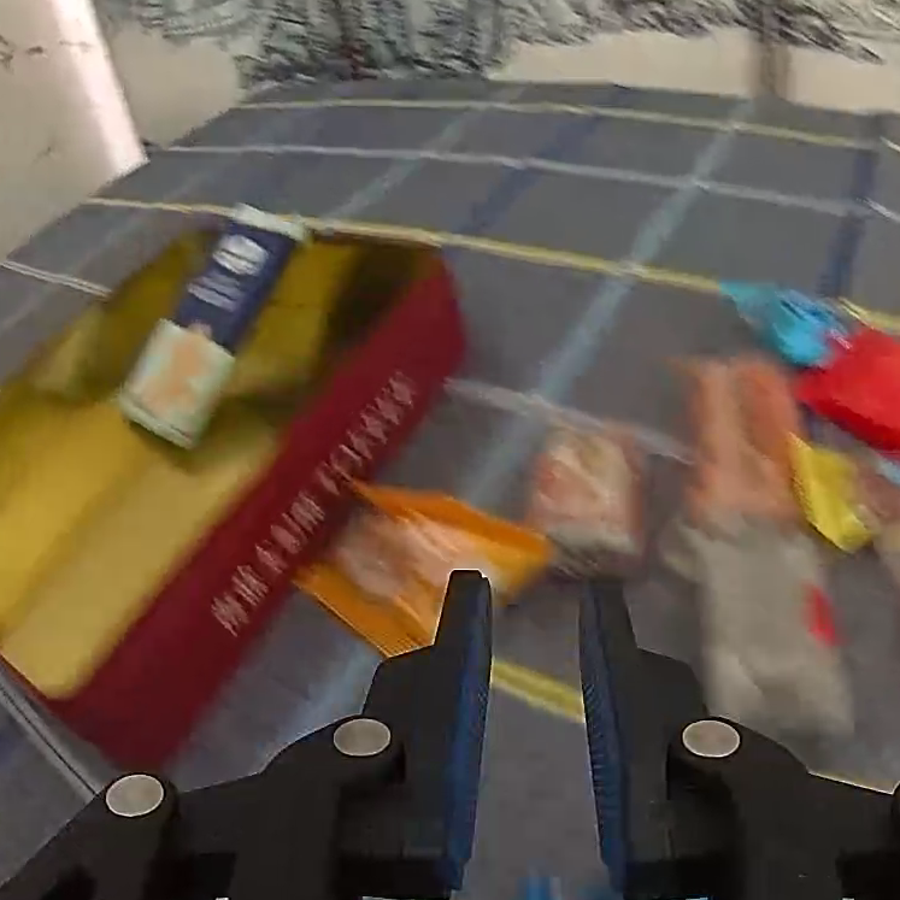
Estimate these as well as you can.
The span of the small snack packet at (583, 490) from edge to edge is 37 mm.
